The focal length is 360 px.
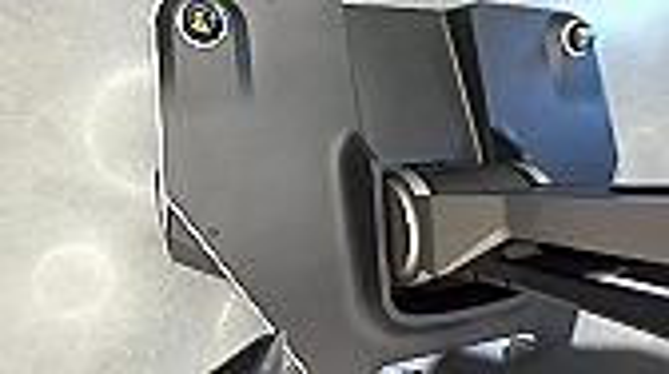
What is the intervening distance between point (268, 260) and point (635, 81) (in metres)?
1.181

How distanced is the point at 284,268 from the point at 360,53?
308mm

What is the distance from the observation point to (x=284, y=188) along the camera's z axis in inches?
16.03

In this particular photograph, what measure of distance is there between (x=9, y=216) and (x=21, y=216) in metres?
0.017

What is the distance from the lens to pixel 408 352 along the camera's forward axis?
1.368 ft

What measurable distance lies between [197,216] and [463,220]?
0.268 m

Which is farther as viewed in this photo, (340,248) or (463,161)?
(463,161)

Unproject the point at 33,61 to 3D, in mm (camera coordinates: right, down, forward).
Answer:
(-519, -217, 623)

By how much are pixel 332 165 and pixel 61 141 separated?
0.529 m

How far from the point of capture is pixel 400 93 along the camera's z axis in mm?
504

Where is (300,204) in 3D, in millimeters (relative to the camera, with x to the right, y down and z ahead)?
(-38, 20, 407)

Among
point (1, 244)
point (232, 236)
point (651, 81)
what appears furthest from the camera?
point (651, 81)

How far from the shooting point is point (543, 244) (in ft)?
0.965

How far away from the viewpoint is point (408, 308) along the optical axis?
0.412m

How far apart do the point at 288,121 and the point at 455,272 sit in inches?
9.58

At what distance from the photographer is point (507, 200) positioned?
26.6cm

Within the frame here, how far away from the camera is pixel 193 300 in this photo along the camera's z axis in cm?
69.0

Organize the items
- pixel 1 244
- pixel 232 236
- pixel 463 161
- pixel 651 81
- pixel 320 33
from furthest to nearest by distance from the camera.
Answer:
pixel 651 81
pixel 1 244
pixel 463 161
pixel 320 33
pixel 232 236

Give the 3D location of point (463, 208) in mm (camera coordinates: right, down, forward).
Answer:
(110, 18, 306)

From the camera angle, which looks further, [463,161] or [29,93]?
[29,93]

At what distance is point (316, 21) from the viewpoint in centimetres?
44.6

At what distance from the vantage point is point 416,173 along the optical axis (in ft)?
1.237

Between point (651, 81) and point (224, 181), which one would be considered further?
point (651, 81)
